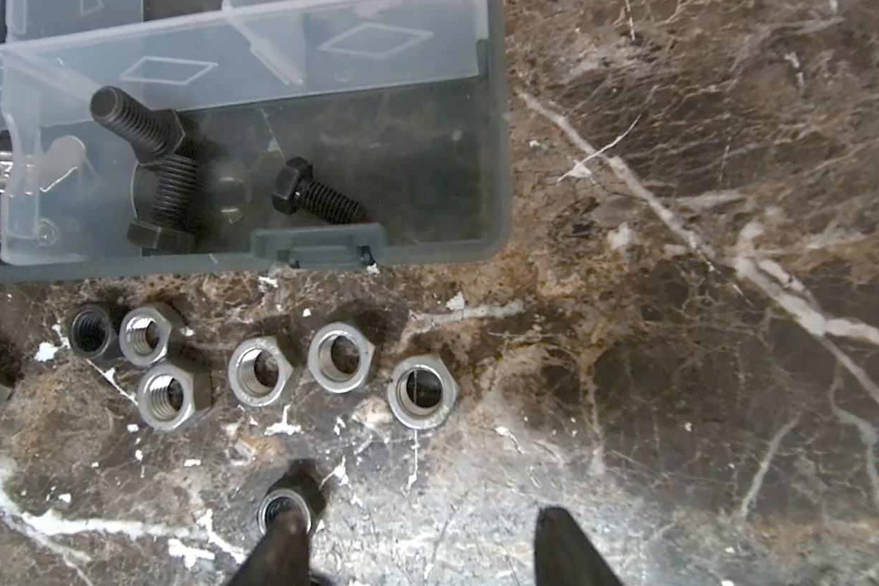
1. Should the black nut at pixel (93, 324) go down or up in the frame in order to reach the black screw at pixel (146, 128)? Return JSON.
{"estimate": "up"}
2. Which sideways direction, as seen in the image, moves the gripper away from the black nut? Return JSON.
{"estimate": "right"}
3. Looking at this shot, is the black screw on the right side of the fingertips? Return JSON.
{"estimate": false}
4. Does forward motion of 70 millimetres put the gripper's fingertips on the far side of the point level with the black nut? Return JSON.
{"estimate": false}
